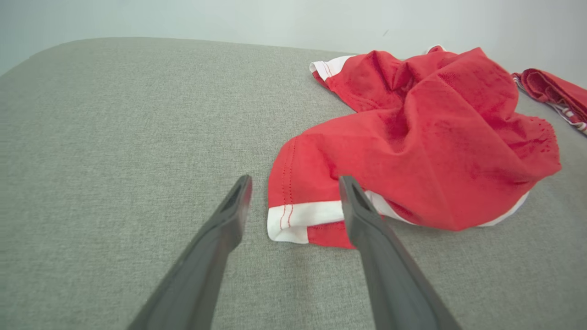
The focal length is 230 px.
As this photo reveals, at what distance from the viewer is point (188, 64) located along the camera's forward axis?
264 millimetres

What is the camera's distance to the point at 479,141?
16.4cm

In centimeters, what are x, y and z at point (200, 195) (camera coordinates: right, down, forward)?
(-6.3, 2.5, 15.3)

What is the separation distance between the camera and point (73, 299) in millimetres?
110

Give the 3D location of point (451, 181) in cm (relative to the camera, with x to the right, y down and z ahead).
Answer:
(11.8, 1.7, 16.3)

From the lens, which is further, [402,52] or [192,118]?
[402,52]

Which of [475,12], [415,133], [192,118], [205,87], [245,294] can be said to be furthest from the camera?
[475,12]

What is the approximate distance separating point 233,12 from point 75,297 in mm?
497

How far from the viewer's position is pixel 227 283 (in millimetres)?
124

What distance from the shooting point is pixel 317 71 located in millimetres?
261

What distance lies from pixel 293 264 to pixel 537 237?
206 mm

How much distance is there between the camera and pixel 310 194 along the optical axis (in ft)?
0.453

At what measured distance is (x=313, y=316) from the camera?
12.1 cm

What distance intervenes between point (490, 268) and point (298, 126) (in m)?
0.182

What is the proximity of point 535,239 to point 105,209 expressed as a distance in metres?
0.324

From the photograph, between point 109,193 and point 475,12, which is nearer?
point 109,193

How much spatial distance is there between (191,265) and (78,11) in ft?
1.948

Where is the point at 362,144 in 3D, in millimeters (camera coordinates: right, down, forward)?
(46, -10, 145)

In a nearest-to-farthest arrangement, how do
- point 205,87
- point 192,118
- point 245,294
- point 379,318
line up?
point 379,318, point 245,294, point 192,118, point 205,87

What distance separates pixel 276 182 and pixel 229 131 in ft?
0.240

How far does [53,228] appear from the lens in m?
0.129

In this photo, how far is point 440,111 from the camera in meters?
0.174
